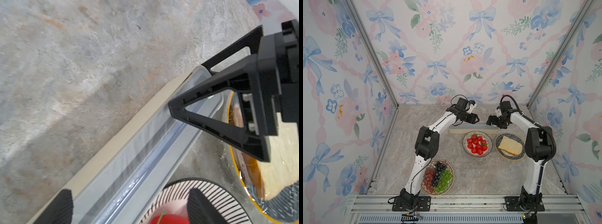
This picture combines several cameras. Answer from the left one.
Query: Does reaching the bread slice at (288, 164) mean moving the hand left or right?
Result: right
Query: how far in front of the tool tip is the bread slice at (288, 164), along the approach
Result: 13.4 centimeters
